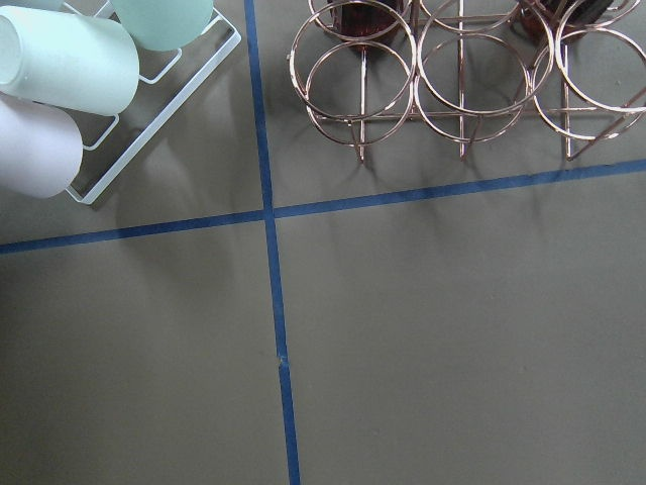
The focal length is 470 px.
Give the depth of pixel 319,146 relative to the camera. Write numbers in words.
seventeen inches

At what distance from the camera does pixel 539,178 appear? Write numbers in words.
sixteen inches

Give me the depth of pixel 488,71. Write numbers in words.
sixteen inches

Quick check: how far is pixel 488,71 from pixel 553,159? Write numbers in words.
four inches

